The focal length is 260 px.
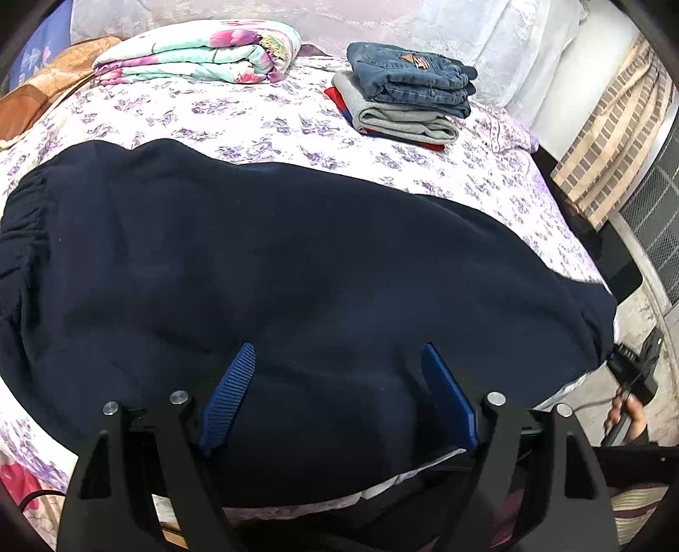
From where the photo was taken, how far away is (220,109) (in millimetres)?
264

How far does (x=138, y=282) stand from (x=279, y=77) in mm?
479

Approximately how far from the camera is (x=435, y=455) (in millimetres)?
98

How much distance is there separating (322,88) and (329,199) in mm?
501

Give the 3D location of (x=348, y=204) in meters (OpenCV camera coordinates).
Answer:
(0.006, -0.043, 0.144)

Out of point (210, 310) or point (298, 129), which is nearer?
point (210, 310)

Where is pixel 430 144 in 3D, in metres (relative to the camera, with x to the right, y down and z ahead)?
(0.178, -0.258, 0.430)

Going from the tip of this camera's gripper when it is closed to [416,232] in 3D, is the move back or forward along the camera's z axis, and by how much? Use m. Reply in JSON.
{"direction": "forward", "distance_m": 0.023}

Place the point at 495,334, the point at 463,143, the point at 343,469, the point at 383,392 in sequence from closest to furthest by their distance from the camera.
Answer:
the point at 343,469 → the point at 383,392 → the point at 495,334 → the point at 463,143

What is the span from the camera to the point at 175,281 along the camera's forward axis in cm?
10.1

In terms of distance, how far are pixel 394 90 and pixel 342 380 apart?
40.2 centimetres

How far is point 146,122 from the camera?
8.15 inches

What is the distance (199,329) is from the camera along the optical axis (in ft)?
0.330

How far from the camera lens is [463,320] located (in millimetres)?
138

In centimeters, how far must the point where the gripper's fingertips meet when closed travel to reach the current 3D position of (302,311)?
2.8

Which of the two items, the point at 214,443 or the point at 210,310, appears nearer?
the point at 214,443

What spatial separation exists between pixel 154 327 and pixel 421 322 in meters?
0.131

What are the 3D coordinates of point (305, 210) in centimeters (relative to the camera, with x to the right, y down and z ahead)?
(-1.7, -3.7, 13.5)

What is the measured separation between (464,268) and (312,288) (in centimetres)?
9.9

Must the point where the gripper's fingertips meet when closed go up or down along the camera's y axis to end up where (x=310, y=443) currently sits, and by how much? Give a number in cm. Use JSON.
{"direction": "down", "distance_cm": 3.1}

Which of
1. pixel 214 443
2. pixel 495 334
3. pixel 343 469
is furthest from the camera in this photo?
pixel 495 334

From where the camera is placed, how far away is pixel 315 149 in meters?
0.286

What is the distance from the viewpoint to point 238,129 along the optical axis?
0.240 metres

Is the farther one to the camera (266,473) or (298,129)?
(298,129)

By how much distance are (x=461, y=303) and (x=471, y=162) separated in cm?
52.1

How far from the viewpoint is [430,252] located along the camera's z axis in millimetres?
151

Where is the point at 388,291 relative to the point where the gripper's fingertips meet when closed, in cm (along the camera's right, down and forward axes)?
(2.7, -2.8, 0.4)
